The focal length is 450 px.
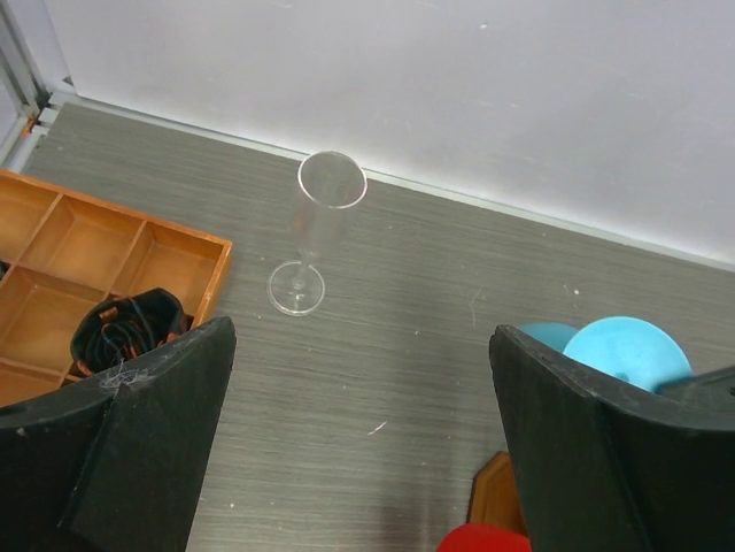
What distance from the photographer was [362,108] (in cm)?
55.2

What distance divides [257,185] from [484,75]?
0.978 ft

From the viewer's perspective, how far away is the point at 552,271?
2.111ft

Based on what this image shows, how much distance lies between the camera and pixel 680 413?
0.253 feet

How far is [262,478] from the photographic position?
432 millimetres

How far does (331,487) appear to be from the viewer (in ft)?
1.461

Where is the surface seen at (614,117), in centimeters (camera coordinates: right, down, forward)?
(29.6, -19.1, 53.4)

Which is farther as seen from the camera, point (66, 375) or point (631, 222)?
point (631, 222)

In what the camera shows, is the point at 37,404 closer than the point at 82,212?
Yes

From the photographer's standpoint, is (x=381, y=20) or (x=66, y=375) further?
(x=381, y=20)

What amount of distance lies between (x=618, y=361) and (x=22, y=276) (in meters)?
0.499

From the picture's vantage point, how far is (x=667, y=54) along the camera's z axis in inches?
18.13

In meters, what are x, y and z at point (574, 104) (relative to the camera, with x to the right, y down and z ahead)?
(0.242, -0.203, 0.522)

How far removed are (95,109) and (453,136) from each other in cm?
44.7

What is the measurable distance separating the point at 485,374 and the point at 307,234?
29.7 centimetres

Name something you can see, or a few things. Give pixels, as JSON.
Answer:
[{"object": "clear flute", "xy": [316, 236]}]

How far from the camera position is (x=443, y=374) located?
530 mm

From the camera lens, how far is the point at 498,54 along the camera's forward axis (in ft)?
1.557
